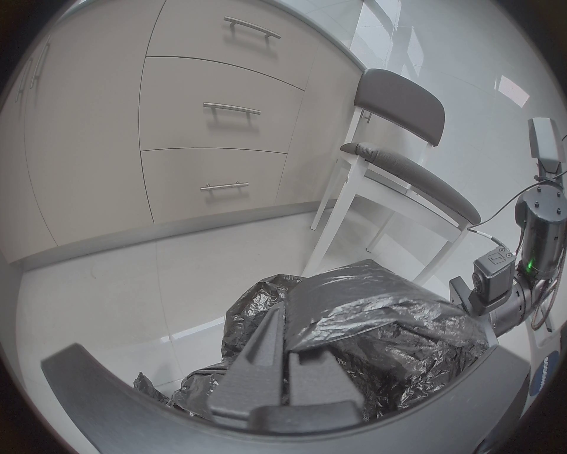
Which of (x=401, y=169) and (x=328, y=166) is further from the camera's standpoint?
(x=328, y=166)

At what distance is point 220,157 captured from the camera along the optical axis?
397mm

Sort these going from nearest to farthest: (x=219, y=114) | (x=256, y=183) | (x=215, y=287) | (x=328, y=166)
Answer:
(x=219, y=114), (x=215, y=287), (x=256, y=183), (x=328, y=166)

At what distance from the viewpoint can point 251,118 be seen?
1.222 feet

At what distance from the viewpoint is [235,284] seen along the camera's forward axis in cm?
44.2

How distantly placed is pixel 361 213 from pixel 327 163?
0.627 metres

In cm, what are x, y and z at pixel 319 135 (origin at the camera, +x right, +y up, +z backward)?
(14.2, 36.4, -54.4)

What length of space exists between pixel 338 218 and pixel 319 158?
417 mm

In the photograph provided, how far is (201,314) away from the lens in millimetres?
339

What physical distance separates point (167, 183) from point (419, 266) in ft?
4.462

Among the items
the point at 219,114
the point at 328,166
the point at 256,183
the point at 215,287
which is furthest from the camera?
the point at 328,166

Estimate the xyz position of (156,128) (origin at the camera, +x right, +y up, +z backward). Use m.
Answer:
(-0.295, 0.231, -0.250)

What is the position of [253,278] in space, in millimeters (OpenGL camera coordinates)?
(-95, -165, -475)

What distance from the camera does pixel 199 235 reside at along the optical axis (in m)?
0.554

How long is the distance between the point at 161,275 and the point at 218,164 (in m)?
0.376

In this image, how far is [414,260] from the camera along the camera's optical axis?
826 mm

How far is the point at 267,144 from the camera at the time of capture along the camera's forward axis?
17.86 inches

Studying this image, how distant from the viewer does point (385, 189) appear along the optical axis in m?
0.265

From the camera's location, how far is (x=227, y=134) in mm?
366

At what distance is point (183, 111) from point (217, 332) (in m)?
0.539

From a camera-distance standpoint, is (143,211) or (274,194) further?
(274,194)

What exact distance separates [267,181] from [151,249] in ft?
1.609

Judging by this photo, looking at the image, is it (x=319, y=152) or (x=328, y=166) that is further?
(x=328, y=166)
